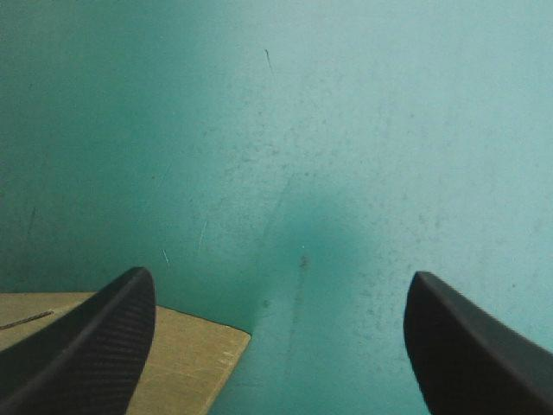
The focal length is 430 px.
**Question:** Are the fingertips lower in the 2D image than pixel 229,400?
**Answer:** nope

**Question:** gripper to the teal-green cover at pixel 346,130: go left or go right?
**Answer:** right

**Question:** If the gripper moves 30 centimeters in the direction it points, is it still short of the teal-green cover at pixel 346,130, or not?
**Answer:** nope

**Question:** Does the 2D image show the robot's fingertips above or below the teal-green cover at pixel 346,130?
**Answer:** below

